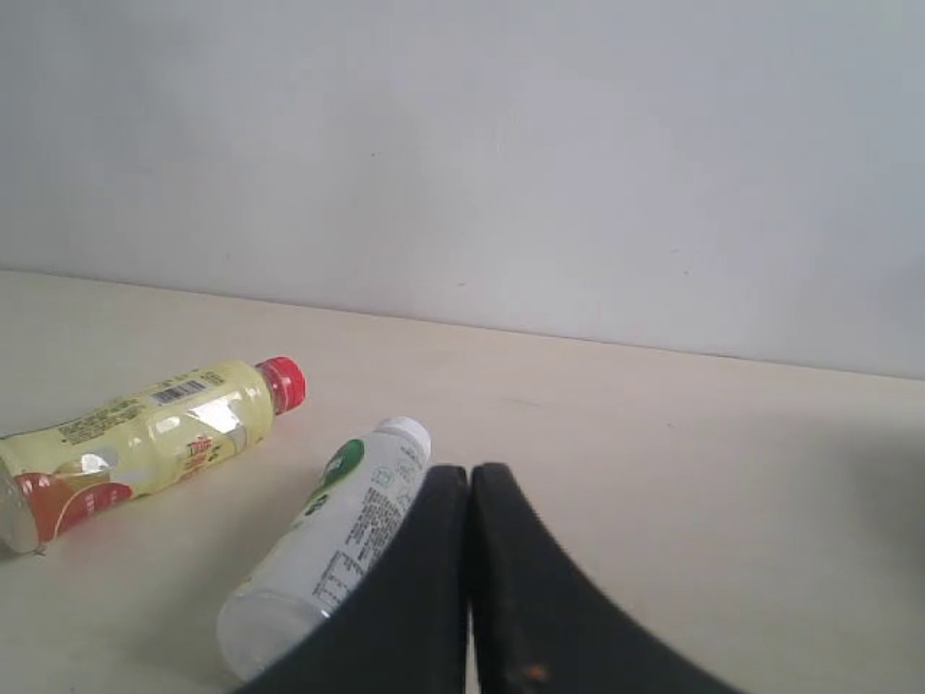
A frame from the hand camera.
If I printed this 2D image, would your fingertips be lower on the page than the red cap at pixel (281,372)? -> Yes.
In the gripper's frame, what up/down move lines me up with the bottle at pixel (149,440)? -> Down: 0.150 metres.
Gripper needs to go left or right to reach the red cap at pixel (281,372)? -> Left.
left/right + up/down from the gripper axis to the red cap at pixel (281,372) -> Left: 0.131 metres / down: 0.150 metres.
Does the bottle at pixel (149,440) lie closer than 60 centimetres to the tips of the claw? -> Yes.
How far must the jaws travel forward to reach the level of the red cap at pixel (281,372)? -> Approx. 0.385 metres.
